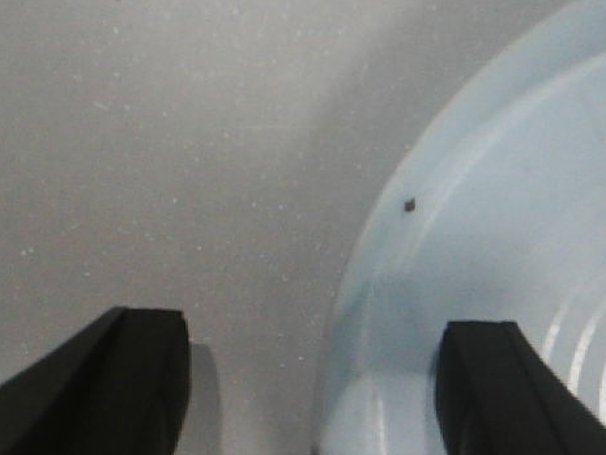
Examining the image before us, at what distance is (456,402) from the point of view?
0.333ft

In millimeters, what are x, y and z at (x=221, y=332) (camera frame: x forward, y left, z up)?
(135, 17, -22)

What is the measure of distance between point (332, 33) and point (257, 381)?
0.242 ft

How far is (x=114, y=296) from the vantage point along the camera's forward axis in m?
0.134

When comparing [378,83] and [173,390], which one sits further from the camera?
[378,83]

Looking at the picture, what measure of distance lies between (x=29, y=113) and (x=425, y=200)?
8.2 centimetres

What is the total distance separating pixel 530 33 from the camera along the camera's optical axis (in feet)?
0.419

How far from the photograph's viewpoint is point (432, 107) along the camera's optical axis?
0.431 feet

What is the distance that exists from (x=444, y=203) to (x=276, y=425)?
2.30 inches

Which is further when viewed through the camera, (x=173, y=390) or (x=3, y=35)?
(x=3, y=35)

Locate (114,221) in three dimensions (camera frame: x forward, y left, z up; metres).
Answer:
(0.133, 0.039, 0.001)

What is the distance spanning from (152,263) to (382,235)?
0.048m

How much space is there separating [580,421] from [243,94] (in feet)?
0.280

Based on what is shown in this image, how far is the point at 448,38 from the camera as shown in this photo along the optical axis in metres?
0.130

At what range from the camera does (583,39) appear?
0.130 m

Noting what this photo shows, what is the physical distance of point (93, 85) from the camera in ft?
0.429

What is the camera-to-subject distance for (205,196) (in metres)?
0.132

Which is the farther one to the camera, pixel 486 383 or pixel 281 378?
pixel 281 378

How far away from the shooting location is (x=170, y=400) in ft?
0.323

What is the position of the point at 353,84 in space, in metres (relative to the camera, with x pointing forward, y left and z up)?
(0.131, -0.010, 0.029)
